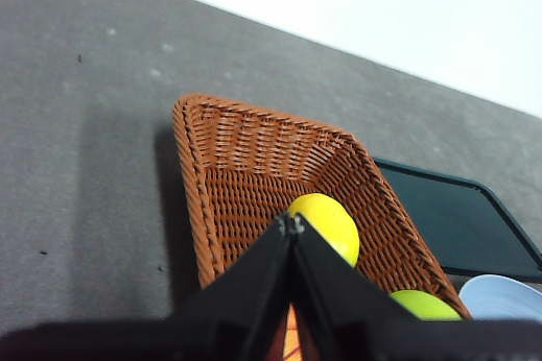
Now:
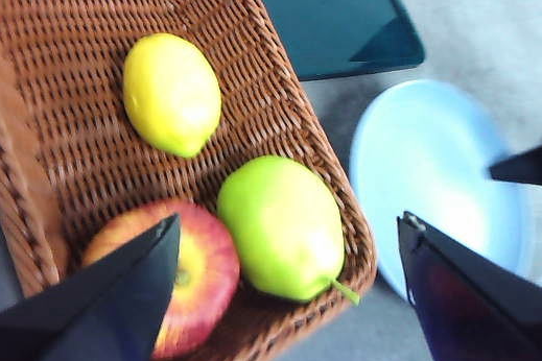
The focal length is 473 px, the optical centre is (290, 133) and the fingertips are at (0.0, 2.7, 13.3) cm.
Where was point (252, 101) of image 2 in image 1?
[384, 262]
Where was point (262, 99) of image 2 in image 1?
[393, 260]
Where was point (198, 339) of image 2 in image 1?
out of view
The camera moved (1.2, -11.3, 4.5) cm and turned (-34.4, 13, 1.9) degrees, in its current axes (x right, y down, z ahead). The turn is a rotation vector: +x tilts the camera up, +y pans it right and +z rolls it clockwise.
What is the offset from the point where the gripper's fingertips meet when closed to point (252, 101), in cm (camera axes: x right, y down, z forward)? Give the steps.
In image 1: (384, 262)
Lens distortion: small
Corrected for the turn = (384, 262) rotated by (34.4, -13, -1.9) degrees = (272, -34)
Disparity in y = -34 - 101 = -135 px
Pixels from centre = -34 - 133 = -167 px
Depth = (focal length × move down - pixels from centre × move ahead) / disparity = (473 × (-11.3) - (-167) × 4.5) / (-135) = (-5344.9 - (-751.5)) / (-135) = -4593.4 / (-135) = 34.0 cm
Right of the camera = (x - centre x) × depth / focal length = (252 - 290) × 34.0 / 473 = -2.7 cm
Down from the camera = (y - centre y) × depth / focal length = (101 - 133) × 34.0 / 473 = -2.3 cm
Offset = (right, down, depth) - fingertips = (-2.7, -2.3, 34.0) - (0.0, 2.7, 13.3) = (-2.7, -5.0, 20.7) cm
Would closing now pinch that exact spot? no
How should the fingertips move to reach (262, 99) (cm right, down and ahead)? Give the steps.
In image 1: (393, 260)
Lens distortion: small
Corrected for the turn = (393, 260) rotated by (34.4, -13, -1.9) degrees = (281, -36)
Disparity in y = -36 - 99 = -135 px
Pixels from centre = -36 - 133 = -169 px
Depth = (focal length × move down - pixels from centre × move ahead) / disparity = (473 × (-11.3) - (-169) × 4.5) / (-135) = (-5344.9 - (-760.5)) / (-135) = -4584.4 / (-135) = 34.0 cm
Right of the camera = (x - centre x) × depth / focal length = (262 - 290) × 34.0 / 473 = -2.0 cm
Down from the camera = (y - centre y) × depth / focal length = (99 - 133) × 34.0 / 473 = -2.4 cm
Offset = (right, down, depth) - fingertips = (-2.0, -2.4, 34.0) - (0.0, 2.7, 13.3) = (-2.0, -5.1, 20.7) cm
Would closing now pinch that exact spot? no
